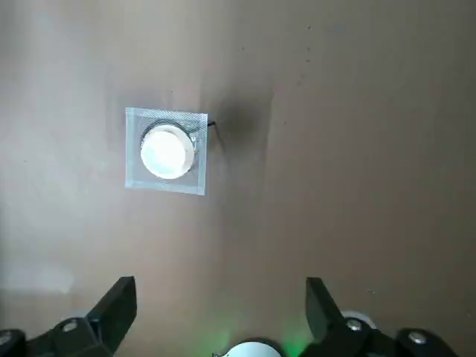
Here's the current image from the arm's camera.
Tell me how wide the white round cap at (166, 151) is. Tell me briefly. I'd say 3.0 inches.
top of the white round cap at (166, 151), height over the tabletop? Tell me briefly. It reaches 6.0 inches.
